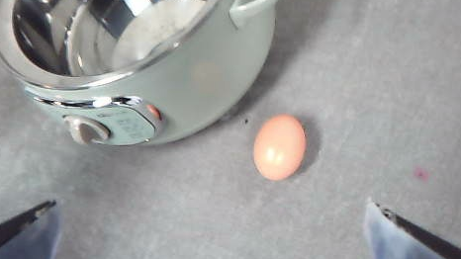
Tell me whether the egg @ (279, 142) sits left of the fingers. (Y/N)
N
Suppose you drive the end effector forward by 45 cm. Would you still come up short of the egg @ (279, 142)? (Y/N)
N
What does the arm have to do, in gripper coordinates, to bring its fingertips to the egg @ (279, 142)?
right: 4.7 cm, down: 7.2 cm and forward: 22.0 cm
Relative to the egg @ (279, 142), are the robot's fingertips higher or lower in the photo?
lower
